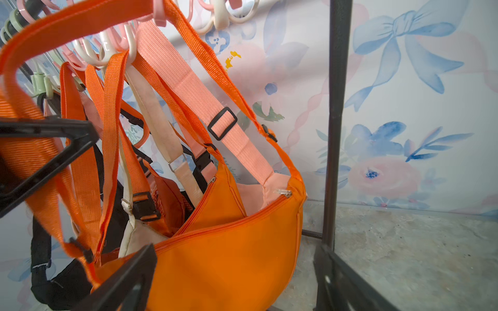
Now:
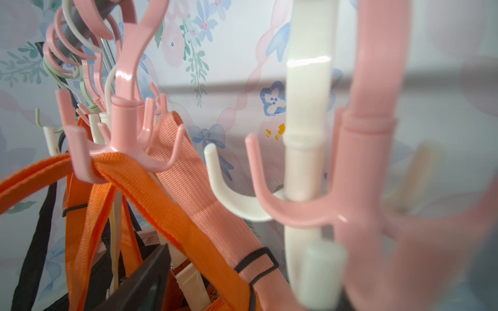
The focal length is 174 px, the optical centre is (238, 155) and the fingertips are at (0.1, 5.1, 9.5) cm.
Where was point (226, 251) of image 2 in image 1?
[200, 114]
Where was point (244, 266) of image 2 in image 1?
[213, 124]
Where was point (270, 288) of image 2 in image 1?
[235, 139]
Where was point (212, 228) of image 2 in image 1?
[188, 95]
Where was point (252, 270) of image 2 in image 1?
[219, 127]
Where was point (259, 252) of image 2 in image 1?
[222, 111]
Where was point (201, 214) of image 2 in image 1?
[180, 86]
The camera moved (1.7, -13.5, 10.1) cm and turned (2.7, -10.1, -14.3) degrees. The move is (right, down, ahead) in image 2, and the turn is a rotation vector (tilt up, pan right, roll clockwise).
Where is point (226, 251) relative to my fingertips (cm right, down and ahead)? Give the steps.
Same point in image 1: (200, 114)
Lens distortion: small, but non-square pixels can throw off triangulation
Estimated depth: about 16.3 cm
Right of the camera: about -1.1 cm
Down from the camera: about 8.3 cm
Offset = (right, down, depth) - fingertips = (-1.1, 8.3, 16.3) - (0.1, 5.1, 9.5) = (-1.2, 3.2, 6.8) cm
Between the fingers? no
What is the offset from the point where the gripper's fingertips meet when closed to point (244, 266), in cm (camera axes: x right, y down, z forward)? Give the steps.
Same point in image 1: (213, 124)
Lens distortion: small
Without the rotation = (213, 124) rotated by (-2.7, 10.1, 14.3) degrees = (251, 131)
Shift in y = 131 - 266 = -135 px
Pixels from centre = 131 - 155 = -24 px
Depth = (focal length * move down - pixels from centre * move ahead) / shift = (174 * (-13.5) - (-24) * 10.1) / (-135) = (-2349 - (-242.4)) / (-135) = -2106.6 / (-135) = 15.6 cm
Right of the camera: about 0.6 cm
Down from the camera: about 9.3 cm
Offset = (right, down, depth) - fingertips = (0.6, 9.3, 15.6) - (0.1, 5.1, 9.5) = (0.5, 4.2, 6.1) cm
Between the fingers? no
